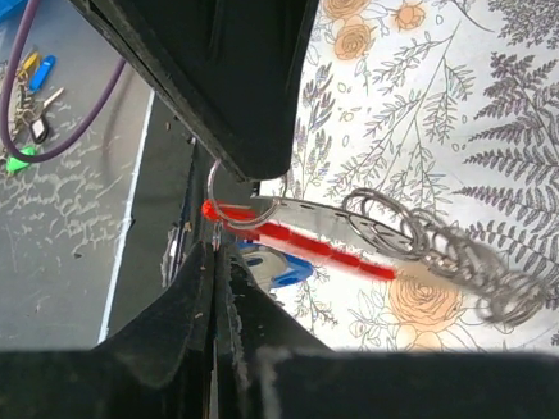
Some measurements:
Of the spot at 432,3 and the spot at 192,146, the camera is closer to the spot at 432,3.
Comparing the spot at 337,332 with the spot at 73,312, the nearer to the camera is the spot at 337,332.
The distance of the spot at 225,3 from the spot at 192,146 is about 12.2 inches.
The distance from the spot at 83,324 to the spot at 337,332 is 8.6 inches.
Along the camera's viewing axis, the spot at 532,89 is 11.8 inches out.
Measured point to point, the spot at 432,3 and the spot at 532,89 are 3.5 inches apart.
Comparing the spot at 225,3 with the spot at 83,324, the nearer to the camera is the spot at 225,3.
